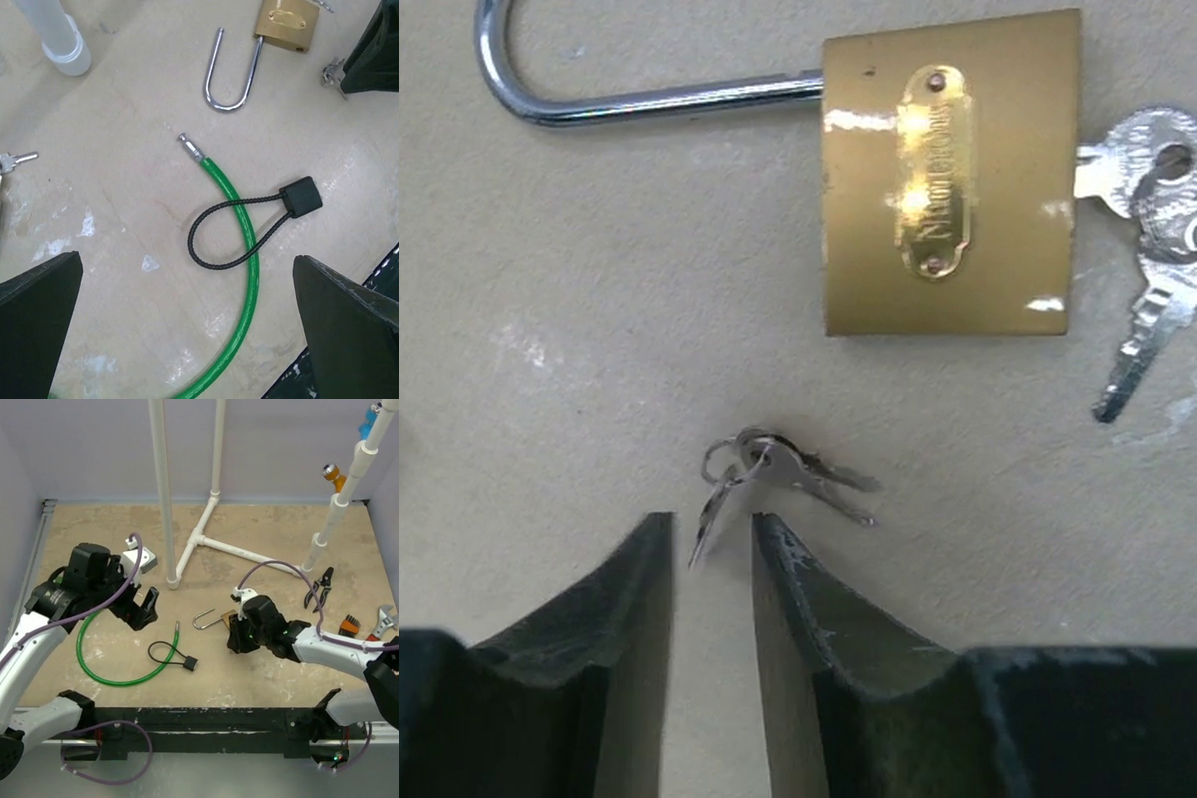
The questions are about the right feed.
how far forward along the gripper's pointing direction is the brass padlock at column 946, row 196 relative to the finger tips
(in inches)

The fingertips would come level with the brass padlock at column 946, row 196 after a forward move of 1.4in.

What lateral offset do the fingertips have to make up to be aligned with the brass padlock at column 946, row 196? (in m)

To be in line with the brass padlock at column 946, row 196, the fingertips should slide 0.043m right.

